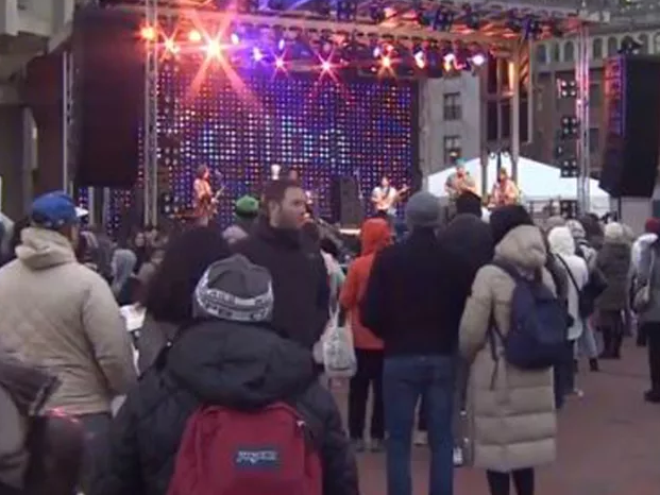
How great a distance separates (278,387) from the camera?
3.09 meters

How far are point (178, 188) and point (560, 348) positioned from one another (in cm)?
1964

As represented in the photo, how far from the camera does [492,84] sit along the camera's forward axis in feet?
85.4

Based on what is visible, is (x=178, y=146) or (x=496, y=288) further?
(x=178, y=146)

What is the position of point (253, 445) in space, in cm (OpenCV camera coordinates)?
(-17, 45, 303)

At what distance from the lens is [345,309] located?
894 cm

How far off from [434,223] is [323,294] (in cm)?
172

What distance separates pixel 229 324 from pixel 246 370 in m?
0.17

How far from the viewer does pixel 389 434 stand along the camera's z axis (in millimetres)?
6553

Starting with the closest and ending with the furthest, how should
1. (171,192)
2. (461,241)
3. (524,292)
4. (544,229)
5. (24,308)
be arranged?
(24,308), (524,292), (461,241), (544,229), (171,192)

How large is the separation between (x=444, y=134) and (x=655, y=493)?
44.3m

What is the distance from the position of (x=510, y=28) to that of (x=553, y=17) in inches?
42.3

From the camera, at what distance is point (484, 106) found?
26.5 meters

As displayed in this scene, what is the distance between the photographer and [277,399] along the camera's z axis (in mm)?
3100

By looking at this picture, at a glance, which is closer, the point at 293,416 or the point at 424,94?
the point at 293,416

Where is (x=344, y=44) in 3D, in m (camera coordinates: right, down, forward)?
(0.27, -3.64, 23.82)

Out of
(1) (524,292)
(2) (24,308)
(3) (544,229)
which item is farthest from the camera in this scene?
(3) (544,229)

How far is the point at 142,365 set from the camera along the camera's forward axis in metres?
5.20

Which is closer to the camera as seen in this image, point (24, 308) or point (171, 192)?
point (24, 308)

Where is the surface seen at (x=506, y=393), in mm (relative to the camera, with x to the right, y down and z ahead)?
(844, 699, 6387)

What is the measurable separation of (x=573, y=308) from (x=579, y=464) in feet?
8.24

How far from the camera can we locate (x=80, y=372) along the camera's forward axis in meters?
4.91

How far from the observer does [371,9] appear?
858 inches
